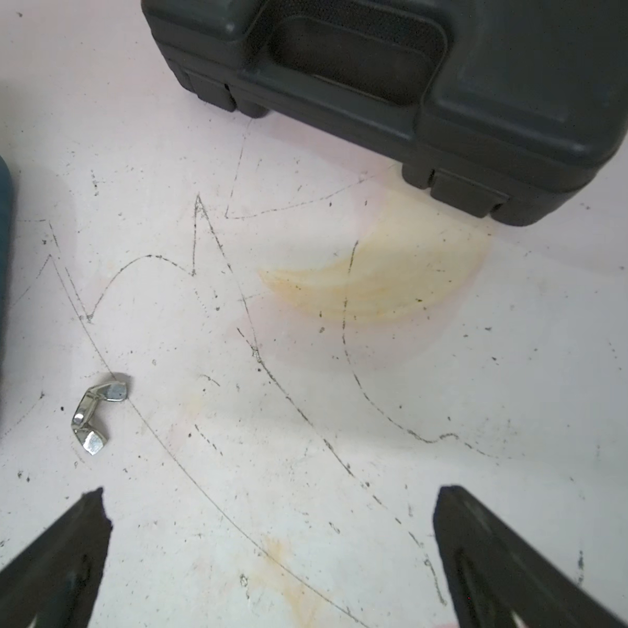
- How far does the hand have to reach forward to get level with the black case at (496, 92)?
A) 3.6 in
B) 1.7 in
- A) 3.6 in
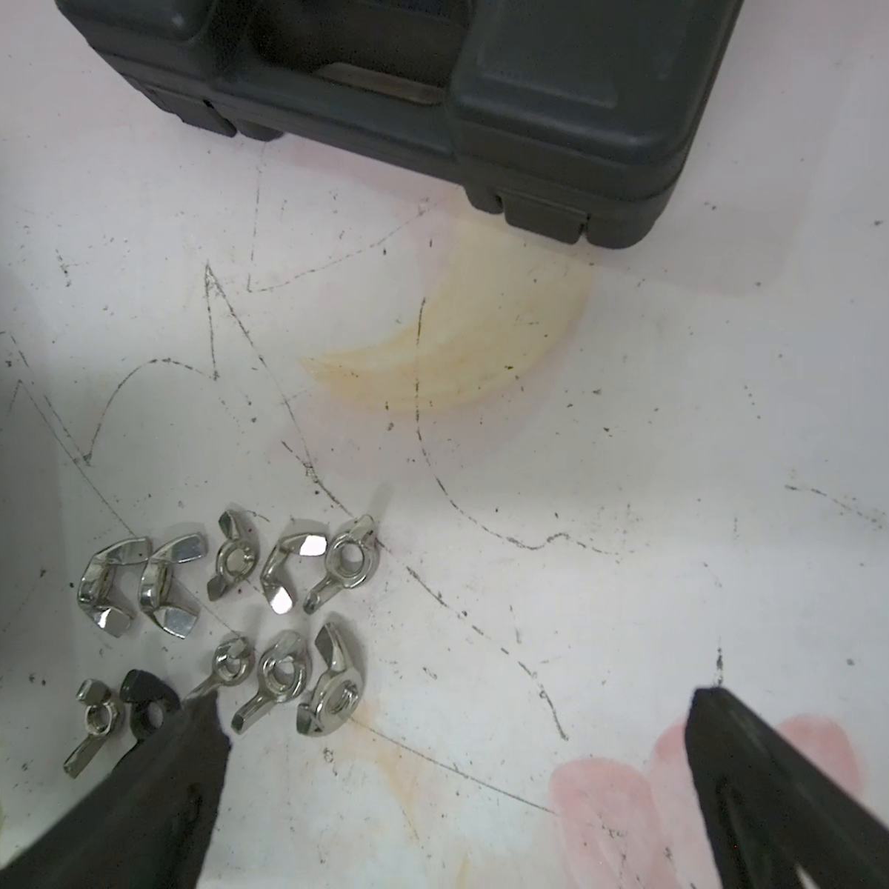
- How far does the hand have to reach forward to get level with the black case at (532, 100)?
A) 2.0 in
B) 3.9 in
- B) 3.9 in
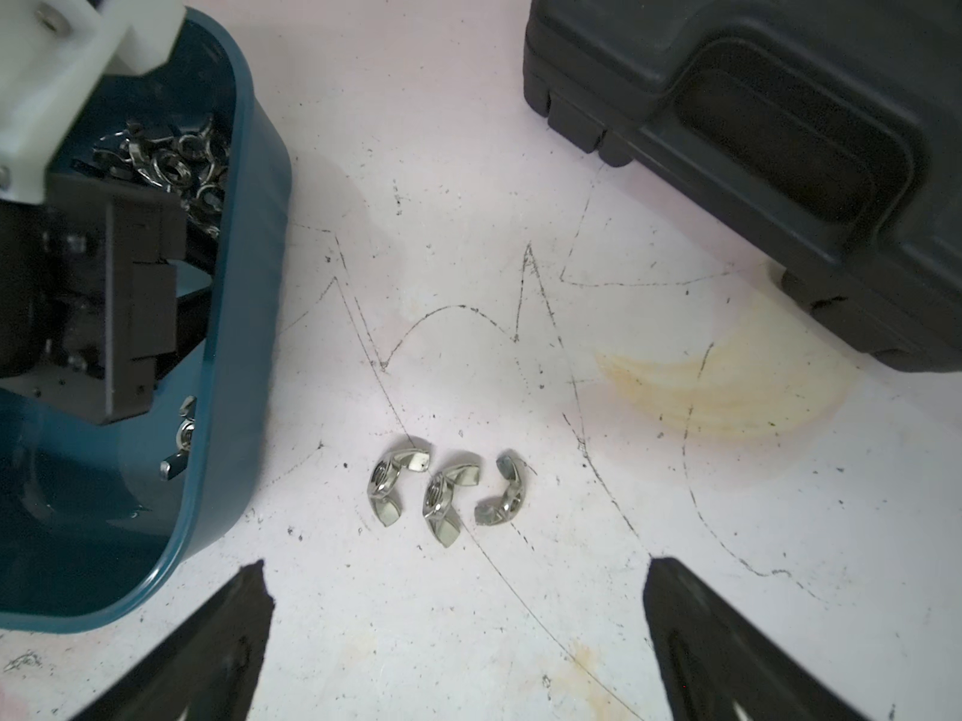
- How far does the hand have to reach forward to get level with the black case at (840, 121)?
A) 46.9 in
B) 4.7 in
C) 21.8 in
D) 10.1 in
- B) 4.7 in
